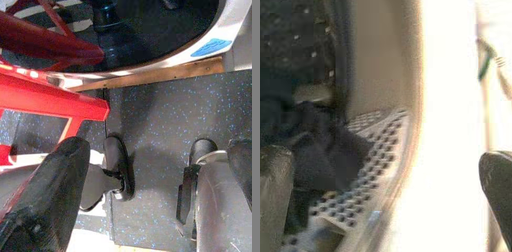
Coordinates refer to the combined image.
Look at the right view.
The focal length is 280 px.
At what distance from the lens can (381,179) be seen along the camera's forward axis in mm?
225

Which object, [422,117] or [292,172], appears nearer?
[292,172]

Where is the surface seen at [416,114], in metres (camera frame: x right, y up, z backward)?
(0.025, 0.010, -0.237)

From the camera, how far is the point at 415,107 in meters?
0.24

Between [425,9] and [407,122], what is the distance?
9.8cm

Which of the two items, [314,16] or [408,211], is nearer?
[408,211]

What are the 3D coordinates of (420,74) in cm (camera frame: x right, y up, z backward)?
(2.7, 4.0, -22.5)

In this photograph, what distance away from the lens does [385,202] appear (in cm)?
21.2

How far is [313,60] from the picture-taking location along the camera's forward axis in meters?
0.44

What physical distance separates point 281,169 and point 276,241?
2.0cm

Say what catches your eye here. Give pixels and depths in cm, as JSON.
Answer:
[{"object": "perforated grille", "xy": [364, 182], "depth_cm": 22.4}]

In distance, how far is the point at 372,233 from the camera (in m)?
0.20

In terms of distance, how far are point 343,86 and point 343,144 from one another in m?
0.12

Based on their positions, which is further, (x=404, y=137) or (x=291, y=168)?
(x=404, y=137)

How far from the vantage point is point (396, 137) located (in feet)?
0.82

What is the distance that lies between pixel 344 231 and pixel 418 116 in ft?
0.36

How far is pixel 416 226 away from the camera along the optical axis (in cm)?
19.9

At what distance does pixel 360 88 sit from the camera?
1.040 ft
